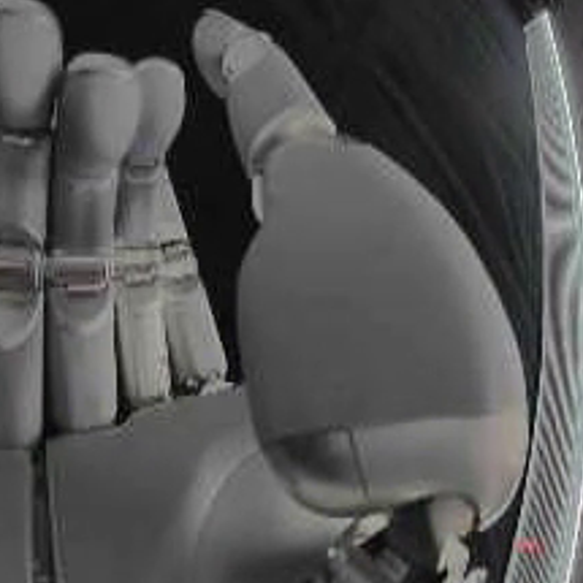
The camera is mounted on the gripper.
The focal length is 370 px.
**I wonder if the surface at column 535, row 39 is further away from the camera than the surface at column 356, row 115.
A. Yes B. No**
A. Yes

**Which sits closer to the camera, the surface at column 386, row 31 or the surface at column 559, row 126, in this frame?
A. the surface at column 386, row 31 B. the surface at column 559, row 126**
A. the surface at column 386, row 31

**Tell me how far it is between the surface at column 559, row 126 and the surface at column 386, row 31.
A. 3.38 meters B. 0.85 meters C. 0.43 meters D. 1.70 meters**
D. 1.70 meters

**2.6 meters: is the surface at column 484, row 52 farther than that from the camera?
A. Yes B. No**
B. No

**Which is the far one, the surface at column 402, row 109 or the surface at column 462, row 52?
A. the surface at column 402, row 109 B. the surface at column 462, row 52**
B. the surface at column 462, row 52

